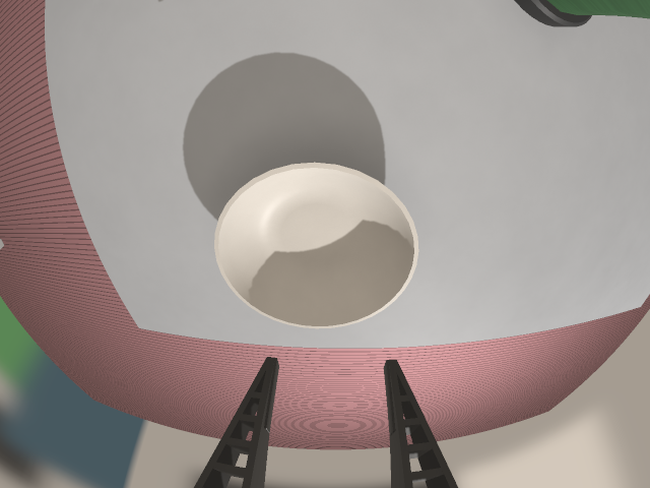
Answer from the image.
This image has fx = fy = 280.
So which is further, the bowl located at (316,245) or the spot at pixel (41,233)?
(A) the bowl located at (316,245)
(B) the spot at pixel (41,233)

B

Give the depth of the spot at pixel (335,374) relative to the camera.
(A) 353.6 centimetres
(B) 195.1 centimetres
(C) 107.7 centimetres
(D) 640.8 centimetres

B

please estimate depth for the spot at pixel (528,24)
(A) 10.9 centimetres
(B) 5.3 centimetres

A

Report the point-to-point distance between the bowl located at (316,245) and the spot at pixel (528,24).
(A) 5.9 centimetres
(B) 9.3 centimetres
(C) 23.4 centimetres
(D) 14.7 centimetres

C

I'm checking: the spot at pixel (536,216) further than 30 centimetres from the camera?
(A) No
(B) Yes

A

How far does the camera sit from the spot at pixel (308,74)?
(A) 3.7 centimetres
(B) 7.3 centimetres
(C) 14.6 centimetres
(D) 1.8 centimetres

C

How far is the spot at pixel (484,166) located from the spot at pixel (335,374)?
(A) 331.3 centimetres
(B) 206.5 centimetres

B

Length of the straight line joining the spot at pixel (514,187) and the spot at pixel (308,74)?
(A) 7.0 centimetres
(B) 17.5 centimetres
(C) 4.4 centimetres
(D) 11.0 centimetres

B

